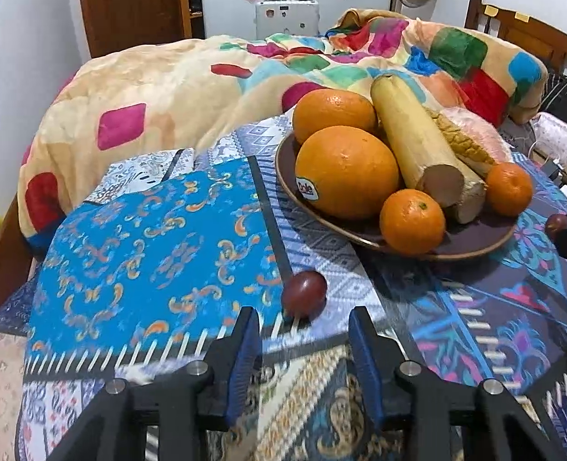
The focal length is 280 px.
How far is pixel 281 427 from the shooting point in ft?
0.333

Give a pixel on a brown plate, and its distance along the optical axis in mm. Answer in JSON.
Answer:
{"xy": [480, 240], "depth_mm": 143}

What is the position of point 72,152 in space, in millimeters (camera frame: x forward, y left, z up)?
(396, 387, 145)

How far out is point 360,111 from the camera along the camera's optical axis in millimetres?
182

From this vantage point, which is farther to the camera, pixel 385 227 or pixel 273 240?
pixel 273 240

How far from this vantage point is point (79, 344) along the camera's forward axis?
0.425ft

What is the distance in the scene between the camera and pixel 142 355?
0.127 m

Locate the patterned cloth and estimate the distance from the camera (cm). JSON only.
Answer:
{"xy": [143, 240], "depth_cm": 18.0}

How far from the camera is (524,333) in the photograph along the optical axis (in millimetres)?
112

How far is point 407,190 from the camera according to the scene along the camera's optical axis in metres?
0.127

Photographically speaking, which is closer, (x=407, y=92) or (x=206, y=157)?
(x=407, y=92)

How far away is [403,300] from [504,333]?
0.067 m

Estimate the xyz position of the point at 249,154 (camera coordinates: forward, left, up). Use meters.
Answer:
(0.352, 0.044, 0.097)

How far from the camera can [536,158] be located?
2.000 ft

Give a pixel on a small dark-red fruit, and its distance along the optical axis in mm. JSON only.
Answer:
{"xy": [303, 294], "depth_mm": 134}

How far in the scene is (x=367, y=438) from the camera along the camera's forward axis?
0.094 meters

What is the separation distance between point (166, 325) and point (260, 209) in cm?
9.7

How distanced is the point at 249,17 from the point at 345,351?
6.584 feet

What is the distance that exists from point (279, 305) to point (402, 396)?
90mm
